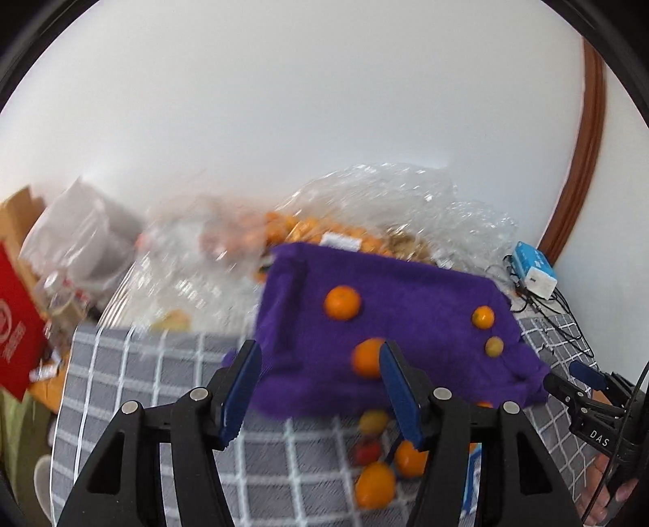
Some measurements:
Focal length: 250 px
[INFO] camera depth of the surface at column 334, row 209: 38 cm.
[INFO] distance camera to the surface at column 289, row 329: 25 cm.
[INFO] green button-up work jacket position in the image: Not in frame.
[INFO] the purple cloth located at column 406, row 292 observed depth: 34 cm.
